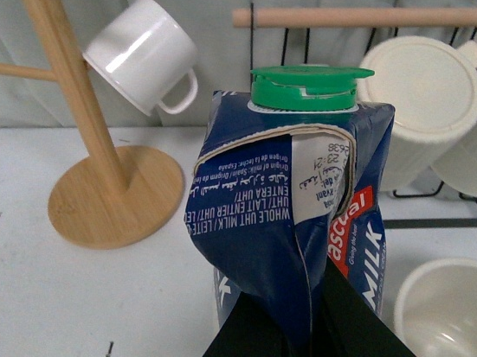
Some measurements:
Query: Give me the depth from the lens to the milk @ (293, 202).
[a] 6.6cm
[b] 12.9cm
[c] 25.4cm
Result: [a] 6.6cm
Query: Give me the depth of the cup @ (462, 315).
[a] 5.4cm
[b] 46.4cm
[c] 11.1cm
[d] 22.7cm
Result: [d] 22.7cm
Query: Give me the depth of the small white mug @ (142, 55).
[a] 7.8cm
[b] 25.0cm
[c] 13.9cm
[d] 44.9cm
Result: [b] 25.0cm
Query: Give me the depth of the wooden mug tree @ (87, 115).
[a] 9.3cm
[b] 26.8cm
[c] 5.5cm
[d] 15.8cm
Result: [b] 26.8cm
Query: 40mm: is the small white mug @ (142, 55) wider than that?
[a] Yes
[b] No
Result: [a] Yes
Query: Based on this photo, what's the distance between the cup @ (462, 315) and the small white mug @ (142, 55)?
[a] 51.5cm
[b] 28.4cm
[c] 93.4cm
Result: [b] 28.4cm
